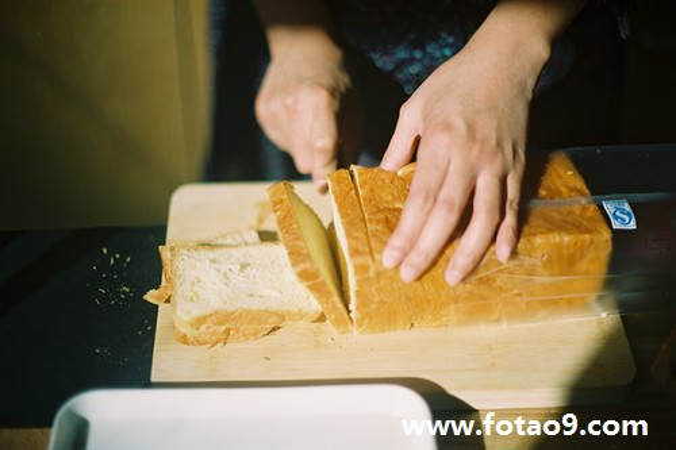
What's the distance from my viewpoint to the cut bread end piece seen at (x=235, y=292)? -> 67.9 cm
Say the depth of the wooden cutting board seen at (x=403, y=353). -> 65.1 cm
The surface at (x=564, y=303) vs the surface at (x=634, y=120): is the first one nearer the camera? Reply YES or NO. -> YES
